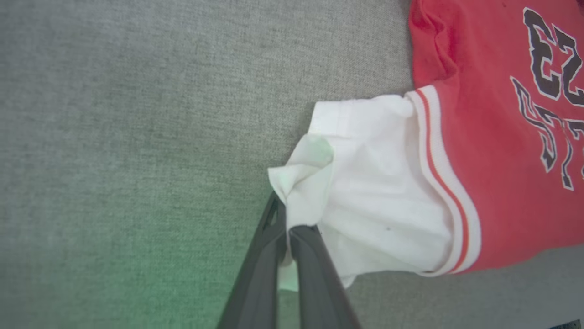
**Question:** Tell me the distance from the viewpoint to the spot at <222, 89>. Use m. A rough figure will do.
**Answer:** 0.10 m

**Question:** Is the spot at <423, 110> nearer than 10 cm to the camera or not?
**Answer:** no

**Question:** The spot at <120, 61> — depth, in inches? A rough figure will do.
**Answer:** 3 in

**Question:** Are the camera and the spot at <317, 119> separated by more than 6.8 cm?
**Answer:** yes

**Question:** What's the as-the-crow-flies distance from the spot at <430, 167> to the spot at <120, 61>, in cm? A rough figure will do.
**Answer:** 15 cm

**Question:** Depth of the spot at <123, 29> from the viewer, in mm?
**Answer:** 88 mm

